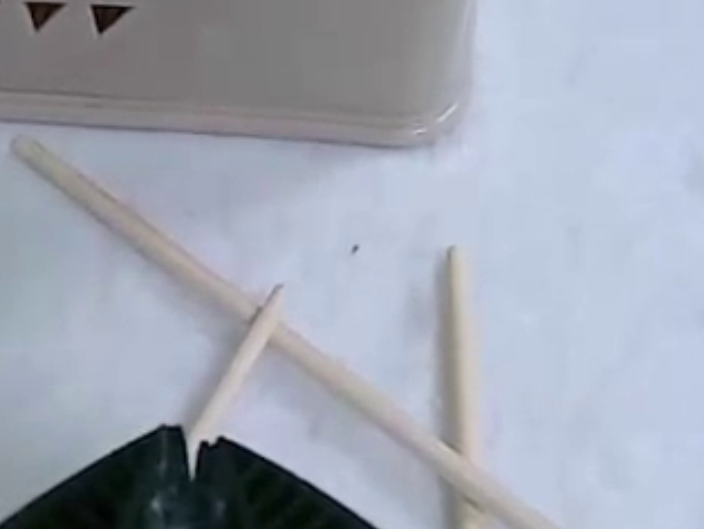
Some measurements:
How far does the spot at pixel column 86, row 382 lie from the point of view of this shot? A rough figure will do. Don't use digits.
twenty-two centimetres
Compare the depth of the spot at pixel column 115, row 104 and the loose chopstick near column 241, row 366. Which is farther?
the spot at pixel column 115, row 104
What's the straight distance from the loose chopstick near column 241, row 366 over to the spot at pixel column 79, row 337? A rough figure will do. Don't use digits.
four centimetres
